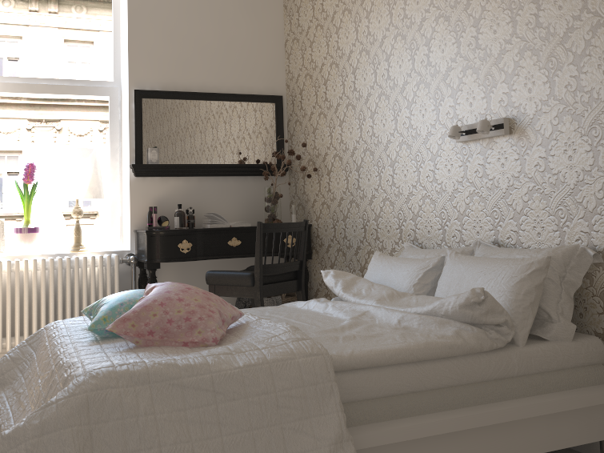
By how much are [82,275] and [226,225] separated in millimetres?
931

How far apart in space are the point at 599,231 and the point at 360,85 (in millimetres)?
1840

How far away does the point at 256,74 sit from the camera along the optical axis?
4.89 metres

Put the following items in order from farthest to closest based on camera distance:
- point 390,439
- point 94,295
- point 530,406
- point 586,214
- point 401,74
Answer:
point 94,295
point 401,74
point 586,214
point 530,406
point 390,439

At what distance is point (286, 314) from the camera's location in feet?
9.75

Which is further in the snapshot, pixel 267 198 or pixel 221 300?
pixel 267 198

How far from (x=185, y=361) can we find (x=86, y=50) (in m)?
3.34

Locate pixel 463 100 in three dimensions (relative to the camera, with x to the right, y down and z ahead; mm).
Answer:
(737, -574, 3194)

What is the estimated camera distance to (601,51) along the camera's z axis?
2.48 metres

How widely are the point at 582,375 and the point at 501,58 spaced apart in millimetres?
1298

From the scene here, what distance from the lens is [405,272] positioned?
311cm

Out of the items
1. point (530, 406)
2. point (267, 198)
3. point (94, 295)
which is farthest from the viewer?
point (267, 198)

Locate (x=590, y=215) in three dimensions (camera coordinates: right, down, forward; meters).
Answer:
(1.04, -0.04, 2.58)

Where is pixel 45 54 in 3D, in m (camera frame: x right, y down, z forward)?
(-1.71, -1.14, 4.56)

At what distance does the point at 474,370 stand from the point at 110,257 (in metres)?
2.65

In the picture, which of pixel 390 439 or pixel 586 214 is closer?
pixel 390 439

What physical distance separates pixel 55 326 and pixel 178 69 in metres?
2.42

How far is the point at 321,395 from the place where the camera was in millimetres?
1990

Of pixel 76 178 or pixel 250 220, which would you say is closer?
pixel 76 178

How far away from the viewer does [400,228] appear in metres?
3.73

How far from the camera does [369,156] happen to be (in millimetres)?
3978

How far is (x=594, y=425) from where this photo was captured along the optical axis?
247 cm

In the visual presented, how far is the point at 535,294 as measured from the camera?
2475mm
